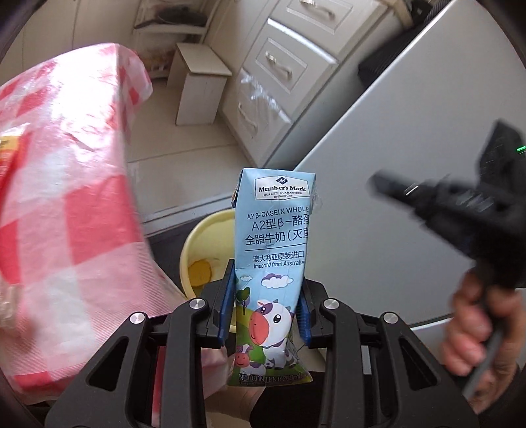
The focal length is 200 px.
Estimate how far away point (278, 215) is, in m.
0.099
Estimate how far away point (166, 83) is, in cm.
78.4
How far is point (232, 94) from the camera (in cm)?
67.3
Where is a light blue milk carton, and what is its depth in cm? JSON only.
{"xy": [274, 257], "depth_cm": 9.4}
